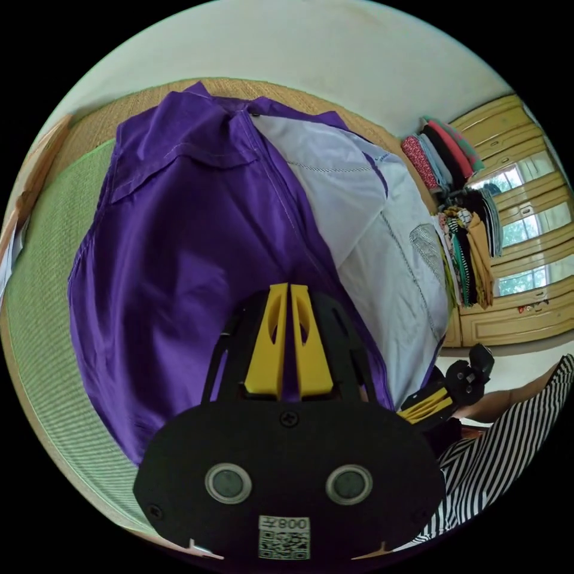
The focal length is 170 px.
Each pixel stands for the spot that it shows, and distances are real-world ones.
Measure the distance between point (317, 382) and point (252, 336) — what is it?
39 mm

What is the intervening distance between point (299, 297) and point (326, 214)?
0.15m

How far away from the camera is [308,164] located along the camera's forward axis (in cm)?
20.6

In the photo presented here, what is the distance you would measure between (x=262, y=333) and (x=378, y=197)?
0.29 m

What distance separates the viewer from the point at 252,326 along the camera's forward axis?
0.09 m

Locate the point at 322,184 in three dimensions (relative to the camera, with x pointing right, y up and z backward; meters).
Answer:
(0.046, 0.155, -0.211)

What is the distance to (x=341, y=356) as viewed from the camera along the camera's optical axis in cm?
7.4

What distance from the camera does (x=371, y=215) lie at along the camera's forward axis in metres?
0.24

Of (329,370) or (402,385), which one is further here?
(402,385)

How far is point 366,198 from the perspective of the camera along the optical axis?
23.3cm

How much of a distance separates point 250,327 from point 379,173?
360mm

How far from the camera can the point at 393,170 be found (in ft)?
0.97

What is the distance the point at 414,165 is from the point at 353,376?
110.3 cm

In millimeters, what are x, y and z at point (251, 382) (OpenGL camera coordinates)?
(-16, -38, -64)

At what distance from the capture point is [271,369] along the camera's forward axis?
0.227 feet

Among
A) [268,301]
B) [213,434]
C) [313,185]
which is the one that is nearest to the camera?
[213,434]

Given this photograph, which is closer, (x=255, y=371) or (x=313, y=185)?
(x=255, y=371)

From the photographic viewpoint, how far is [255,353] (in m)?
0.08

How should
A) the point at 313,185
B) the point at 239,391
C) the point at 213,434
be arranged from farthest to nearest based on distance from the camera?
1. the point at 313,185
2. the point at 239,391
3. the point at 213,434

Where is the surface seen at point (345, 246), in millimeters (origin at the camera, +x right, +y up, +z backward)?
(76, 64, -220)

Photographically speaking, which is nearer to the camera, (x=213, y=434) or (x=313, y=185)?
(x=213, y=434)

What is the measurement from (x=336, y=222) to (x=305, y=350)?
0.19 m

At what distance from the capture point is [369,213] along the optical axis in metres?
0.23
